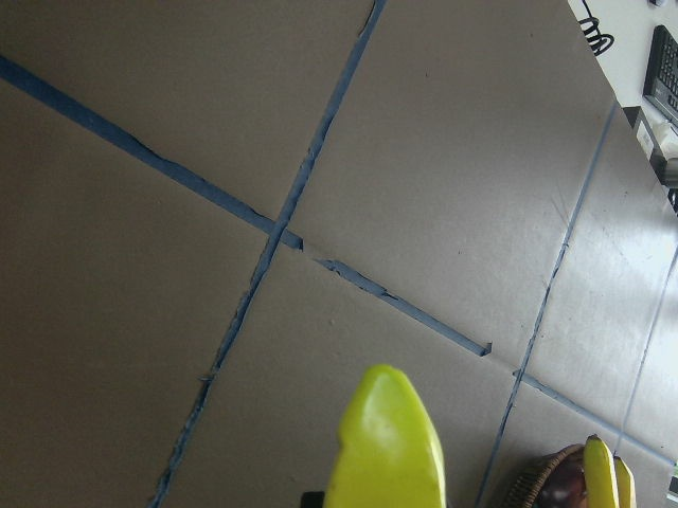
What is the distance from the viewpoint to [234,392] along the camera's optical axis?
343 millimetres

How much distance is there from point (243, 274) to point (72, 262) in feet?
0.344

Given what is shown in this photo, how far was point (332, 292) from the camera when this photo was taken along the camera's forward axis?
1.274 ft

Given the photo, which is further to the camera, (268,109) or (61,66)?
(268,109)

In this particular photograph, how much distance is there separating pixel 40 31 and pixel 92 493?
0.257 m

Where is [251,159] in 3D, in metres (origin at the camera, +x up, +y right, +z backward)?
(0.065, -0.059, -0.328)

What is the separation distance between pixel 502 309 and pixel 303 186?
0.306 m

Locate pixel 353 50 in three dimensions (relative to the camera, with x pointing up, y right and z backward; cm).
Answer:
(15.6, 1.0, -37.1)

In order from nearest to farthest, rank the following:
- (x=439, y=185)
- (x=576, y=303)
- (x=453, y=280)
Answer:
(x=439, y=185), (x=453, y=280), (x=576, y=303)

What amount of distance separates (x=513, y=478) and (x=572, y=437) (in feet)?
0.524

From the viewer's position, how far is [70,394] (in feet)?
0.904

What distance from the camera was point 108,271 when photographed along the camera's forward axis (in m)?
0.280

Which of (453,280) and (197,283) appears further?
(453,280)

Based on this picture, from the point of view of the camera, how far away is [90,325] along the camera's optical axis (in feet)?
0.912

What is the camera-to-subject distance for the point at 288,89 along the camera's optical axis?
0.340 meters

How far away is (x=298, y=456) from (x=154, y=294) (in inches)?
7.10

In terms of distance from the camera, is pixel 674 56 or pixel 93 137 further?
pixel 674 56

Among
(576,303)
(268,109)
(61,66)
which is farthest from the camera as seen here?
(576,303)

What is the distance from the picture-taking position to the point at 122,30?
0.879 feet

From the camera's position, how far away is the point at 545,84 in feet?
1.789

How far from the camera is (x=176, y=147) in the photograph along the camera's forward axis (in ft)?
0.969

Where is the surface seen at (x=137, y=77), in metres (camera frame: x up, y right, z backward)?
(0.101, -0.114, -0.276)

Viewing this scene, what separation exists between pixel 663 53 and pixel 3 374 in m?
1.188
